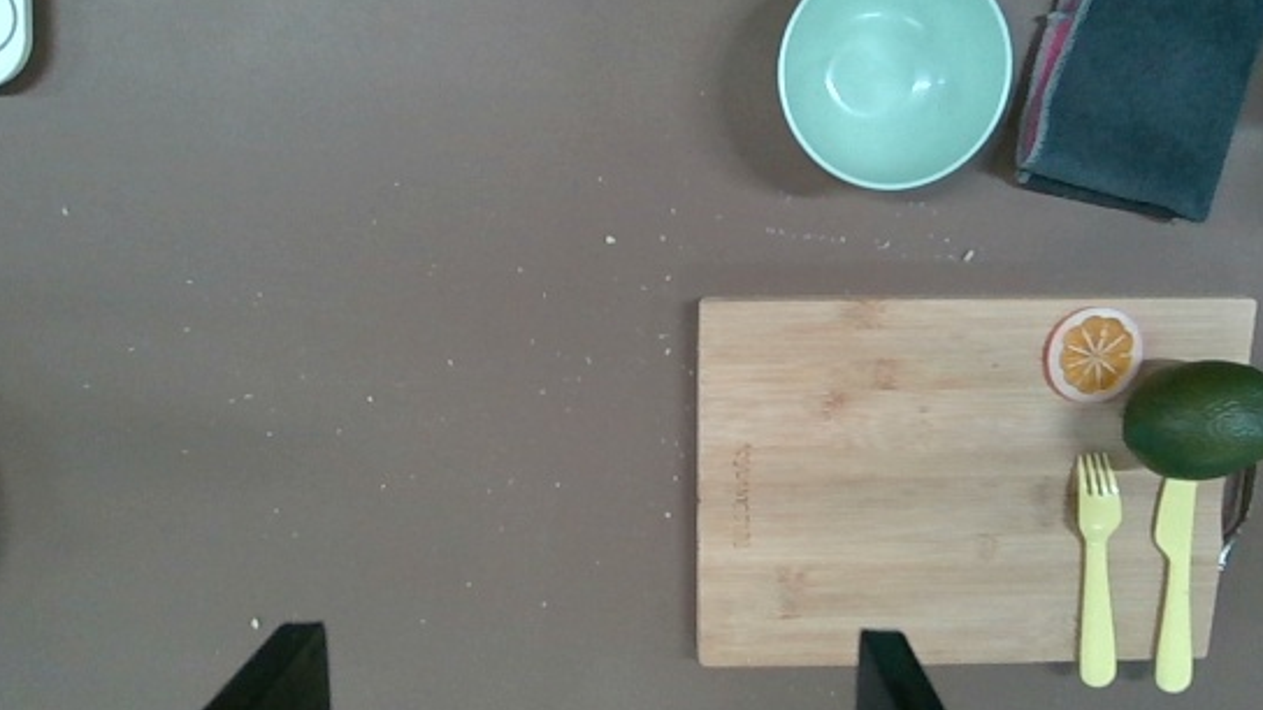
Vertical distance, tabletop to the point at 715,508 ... 0.015 m
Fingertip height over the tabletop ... 0.379 m
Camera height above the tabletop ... 0.527 m
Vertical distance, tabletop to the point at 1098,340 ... 0.017 m
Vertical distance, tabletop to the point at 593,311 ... 0.000 m
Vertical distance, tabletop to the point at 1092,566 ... 0.017 m
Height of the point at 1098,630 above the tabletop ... 0.018 m
